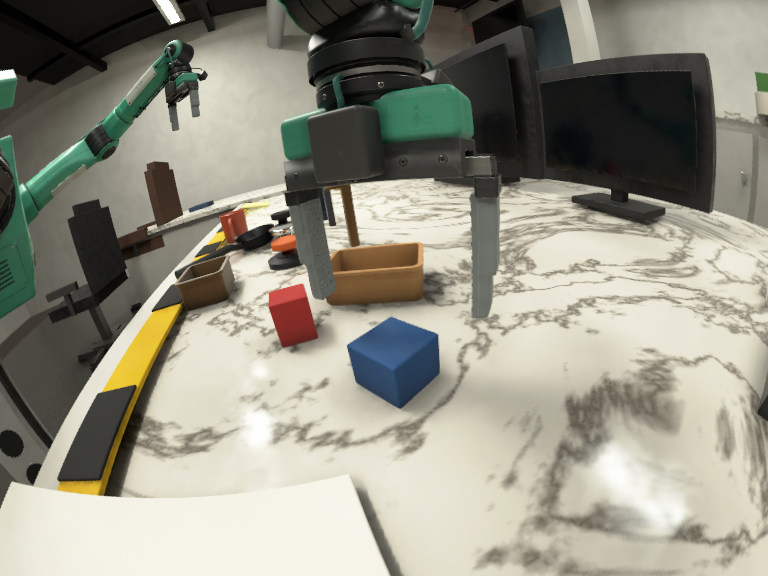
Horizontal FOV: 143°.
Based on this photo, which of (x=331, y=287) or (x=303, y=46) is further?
(x=303, y=46)

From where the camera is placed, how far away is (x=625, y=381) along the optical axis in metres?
0.183

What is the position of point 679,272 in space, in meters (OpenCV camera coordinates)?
(0.449, -0.024, 0.313)

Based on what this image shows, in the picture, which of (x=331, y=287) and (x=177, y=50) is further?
(x=177, y=50)

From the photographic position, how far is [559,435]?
16.1cm

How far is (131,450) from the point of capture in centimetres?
17.3

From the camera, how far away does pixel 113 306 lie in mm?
2785

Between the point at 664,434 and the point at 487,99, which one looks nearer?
the point at 664,434

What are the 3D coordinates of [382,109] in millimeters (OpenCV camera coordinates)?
(-1, -90, 137)

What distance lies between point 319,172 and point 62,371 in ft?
10.423

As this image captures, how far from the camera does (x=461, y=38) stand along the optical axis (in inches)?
175.02

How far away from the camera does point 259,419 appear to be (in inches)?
8.38

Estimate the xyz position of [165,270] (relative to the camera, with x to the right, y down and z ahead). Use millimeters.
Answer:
(-2087, -167, 2420)

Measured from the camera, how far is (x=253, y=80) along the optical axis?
372.4 cm

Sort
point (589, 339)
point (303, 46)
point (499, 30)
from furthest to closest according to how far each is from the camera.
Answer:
point (303, 46), point (499, 30), point (589, 339)

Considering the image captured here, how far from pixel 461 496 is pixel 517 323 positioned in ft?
0.622

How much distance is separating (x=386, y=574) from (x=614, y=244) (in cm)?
57.9

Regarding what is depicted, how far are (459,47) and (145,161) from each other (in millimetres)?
5922

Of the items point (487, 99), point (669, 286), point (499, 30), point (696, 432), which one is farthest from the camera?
point (499, 30)

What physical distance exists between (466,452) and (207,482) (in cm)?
17.5

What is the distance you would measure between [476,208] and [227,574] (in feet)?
0.734

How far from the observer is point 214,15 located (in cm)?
297.6

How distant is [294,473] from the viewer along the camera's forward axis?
166 millimetres
